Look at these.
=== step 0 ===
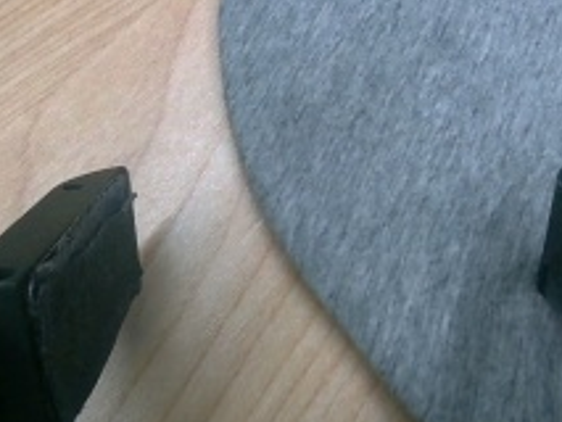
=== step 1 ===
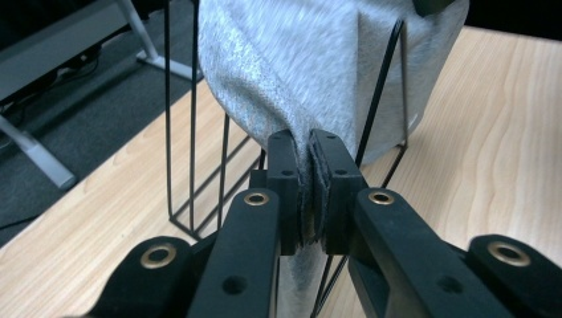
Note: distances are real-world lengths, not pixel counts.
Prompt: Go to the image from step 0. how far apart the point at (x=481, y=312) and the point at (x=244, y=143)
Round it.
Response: 0.06 m.

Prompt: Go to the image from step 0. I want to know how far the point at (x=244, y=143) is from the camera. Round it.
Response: 0.11 m.

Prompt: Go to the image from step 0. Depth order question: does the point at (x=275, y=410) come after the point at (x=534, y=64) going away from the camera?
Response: No.

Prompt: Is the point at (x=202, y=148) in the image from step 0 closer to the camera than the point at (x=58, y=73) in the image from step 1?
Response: Yes.

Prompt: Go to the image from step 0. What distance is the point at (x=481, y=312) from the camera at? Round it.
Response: 0.10 m.

